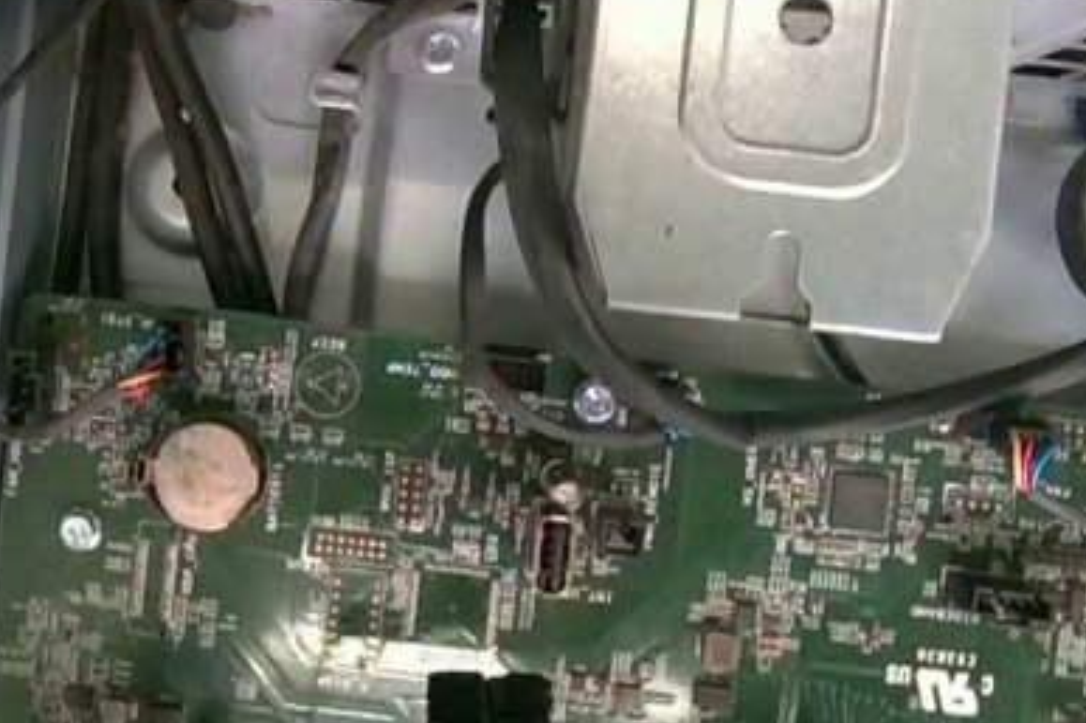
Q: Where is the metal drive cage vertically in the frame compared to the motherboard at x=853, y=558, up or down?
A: up
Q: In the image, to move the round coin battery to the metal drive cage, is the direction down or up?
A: up
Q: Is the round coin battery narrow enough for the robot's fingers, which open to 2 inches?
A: yes
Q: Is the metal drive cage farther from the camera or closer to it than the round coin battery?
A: closer
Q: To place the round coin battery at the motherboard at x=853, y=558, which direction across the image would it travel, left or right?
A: right
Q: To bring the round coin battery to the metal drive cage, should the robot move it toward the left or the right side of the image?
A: right
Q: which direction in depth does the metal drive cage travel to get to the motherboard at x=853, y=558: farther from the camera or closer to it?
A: farther
